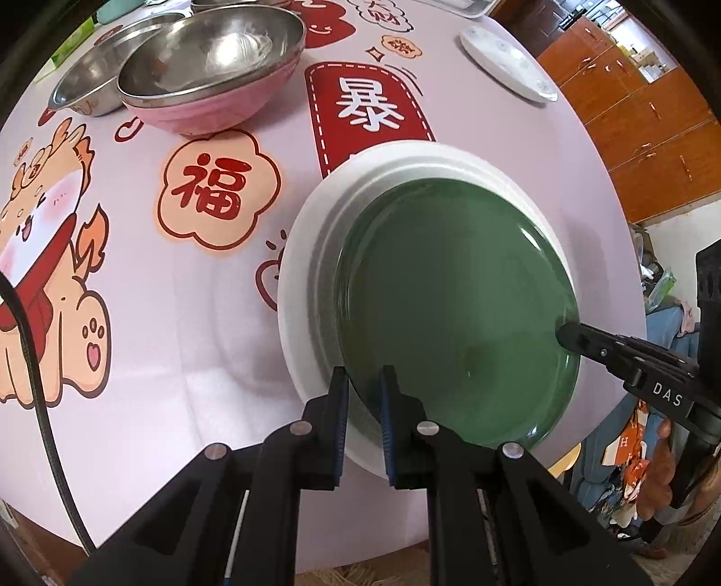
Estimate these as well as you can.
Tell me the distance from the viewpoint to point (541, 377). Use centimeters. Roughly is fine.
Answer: 16 centimeters
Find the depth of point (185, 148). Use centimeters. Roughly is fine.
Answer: 14 centimeters
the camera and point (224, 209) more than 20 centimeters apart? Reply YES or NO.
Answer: NO
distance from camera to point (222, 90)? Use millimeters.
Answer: 92 millimeters
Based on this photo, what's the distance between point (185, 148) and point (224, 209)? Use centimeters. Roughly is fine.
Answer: 7 centimeters
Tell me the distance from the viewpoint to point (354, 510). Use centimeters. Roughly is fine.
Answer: 14 centimeters
